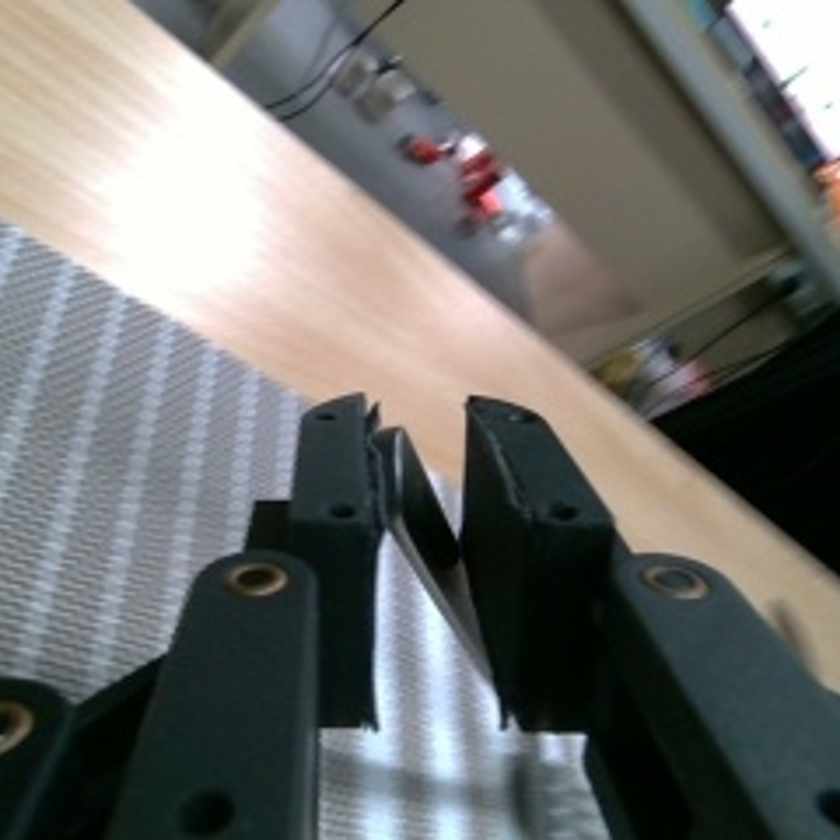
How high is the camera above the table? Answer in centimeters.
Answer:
12.6 centimeters
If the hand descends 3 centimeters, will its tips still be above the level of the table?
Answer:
yes
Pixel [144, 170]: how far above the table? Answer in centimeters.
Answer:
0.0 centimeters
